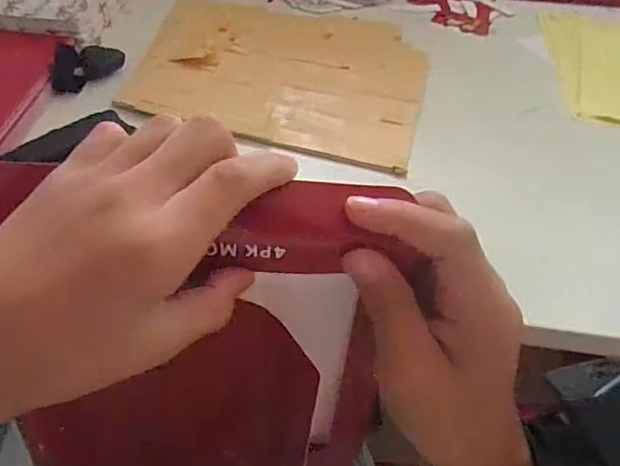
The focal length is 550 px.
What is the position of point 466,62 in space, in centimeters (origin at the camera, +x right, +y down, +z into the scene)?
(15.7, -17.4, 57.4)

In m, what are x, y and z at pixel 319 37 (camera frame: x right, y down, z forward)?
(0.008, -0.203, 0.565)

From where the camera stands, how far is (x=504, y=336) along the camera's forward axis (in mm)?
209

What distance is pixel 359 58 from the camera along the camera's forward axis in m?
0.55

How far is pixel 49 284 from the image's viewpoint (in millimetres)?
155

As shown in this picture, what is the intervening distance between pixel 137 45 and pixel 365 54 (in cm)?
23.0

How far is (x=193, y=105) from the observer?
458mm

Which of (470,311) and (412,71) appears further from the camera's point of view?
(412,71)

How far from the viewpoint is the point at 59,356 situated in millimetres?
163

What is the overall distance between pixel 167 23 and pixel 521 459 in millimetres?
511

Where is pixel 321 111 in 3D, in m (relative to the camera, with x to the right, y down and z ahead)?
(0.008, -0.106, 0.478)

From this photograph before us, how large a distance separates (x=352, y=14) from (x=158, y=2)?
221 mm

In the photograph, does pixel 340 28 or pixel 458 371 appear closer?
pixel 458 371

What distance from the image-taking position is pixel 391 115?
484 millimetres

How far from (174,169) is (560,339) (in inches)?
12.23

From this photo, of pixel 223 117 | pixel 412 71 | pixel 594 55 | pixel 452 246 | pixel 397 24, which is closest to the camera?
pixel 452 246

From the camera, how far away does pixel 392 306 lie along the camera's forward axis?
211 millimetres

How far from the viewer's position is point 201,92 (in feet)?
1.56

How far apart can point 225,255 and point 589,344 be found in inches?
10.96

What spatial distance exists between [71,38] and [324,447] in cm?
42.4

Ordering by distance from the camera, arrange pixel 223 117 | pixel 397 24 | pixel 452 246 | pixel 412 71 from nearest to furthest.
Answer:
pixel 452 246 < pixel 223 117 < pixel 412 71 < pixel 397 24

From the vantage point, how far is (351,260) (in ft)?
0.69

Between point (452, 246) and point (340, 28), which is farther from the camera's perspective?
point (340, 28)
